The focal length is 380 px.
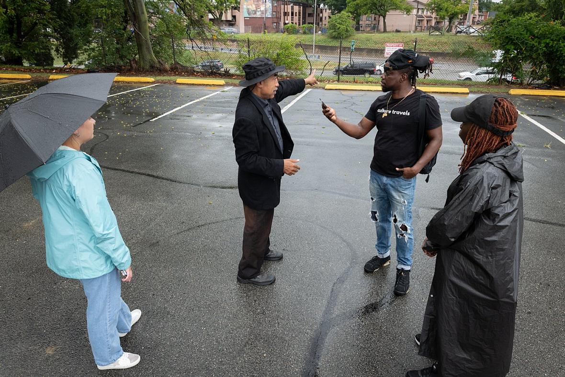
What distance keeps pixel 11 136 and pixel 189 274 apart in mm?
2210

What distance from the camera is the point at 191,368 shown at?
2721 millimetres

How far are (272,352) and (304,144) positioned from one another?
5.50 metres

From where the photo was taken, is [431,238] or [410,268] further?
[410,268]

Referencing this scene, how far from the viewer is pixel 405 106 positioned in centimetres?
313

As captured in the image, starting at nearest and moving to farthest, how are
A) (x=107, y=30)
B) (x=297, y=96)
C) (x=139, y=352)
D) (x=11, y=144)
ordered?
(x=11, y=144) < (x=139, y=352) < (x=297, y=96) < (x=107, y=30)

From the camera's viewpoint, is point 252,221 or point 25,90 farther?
point 25,90

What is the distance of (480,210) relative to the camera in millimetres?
2049

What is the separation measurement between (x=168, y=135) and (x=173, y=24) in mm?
12550

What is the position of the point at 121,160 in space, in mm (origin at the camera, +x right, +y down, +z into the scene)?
(-2946, -522, 6961)

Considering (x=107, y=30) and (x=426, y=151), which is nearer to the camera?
(x=426, y=151)

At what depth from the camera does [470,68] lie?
97.0 feet

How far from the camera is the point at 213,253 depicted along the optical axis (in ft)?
13.5

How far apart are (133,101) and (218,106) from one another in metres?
2.92

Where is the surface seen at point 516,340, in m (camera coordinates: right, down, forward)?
(1.81, 1.18, 2.94)

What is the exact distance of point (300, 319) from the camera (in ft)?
10.5

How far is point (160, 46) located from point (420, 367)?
65.1 feet

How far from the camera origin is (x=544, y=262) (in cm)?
393

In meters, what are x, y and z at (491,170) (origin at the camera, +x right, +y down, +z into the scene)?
(1.13, -0.10, 2.06)

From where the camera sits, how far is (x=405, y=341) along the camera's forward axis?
296 cm

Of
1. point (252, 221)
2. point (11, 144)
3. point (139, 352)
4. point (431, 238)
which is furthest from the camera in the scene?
point (252, 221)

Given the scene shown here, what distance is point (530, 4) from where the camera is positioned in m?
30.4

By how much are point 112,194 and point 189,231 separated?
1742mm
